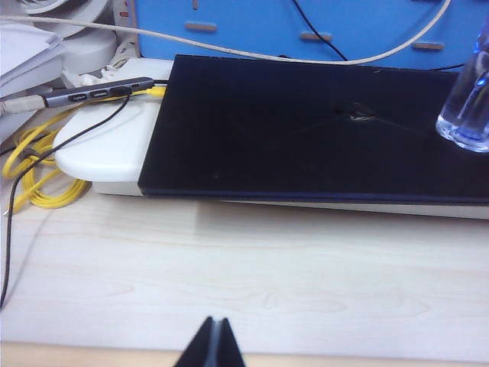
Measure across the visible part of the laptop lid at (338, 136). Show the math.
True size ≈ 25.1 cm
Edges: (156, 124), (455, 144)
Size in the image = √((455 − 156)² + (144 − 124)²) = 300 px
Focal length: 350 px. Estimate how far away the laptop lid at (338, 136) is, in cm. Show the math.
Distance from the camera = focal length × true size / size in the image = 350 × 25.1 / 300 = 29.3 cm
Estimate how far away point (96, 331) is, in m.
0.22
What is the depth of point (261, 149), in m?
0.27
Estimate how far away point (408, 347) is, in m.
0.23
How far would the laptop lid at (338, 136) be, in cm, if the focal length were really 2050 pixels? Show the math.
Distance from the camera = focal length × true size / size in the image = 2050 × 25.1 / 300 = 171.5 cm
